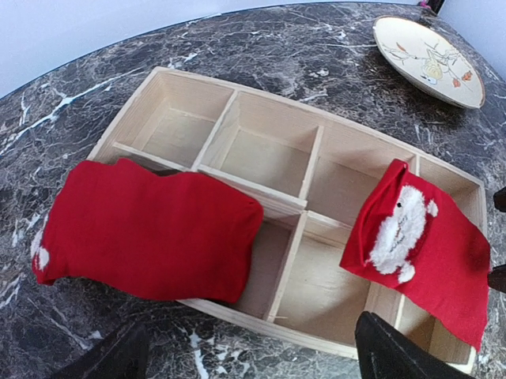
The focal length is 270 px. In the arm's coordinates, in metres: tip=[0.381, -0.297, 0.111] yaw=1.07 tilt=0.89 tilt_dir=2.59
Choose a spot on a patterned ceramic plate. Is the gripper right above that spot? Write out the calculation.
Patterned ceramic plate: at (427, 59)
Spot straight below the gripper: (246, 327)
Gap right in the picture ≈ 0.279 m
Gap up in the picture ≈ 0.320 m
Picture right, in the arm's axes = (cos(yaw), sin(yaw)) = (cos(1.07), sin(1.07)) = (0.480, 0.877)
Picture up, in the arm's axes = (-sin(yaw), cos(yaw)) = (-0.877, 0.480)
Move = gap right · picture right + gap up · picture up = 0.279 · (0.480, 0.877) + 0.320 · (-0.877, 0.480) = (-0.147, 0.398) m
Goal = tip + move = (0.381, -0.297) + (-0.147, 0.398) = (0.234, 0.101) m
Distance to move = √((-0.147)² + 0.398²) = 0.424 m
Lined up (within 0.02 m)? 0.424 ≥ 0.02, so no
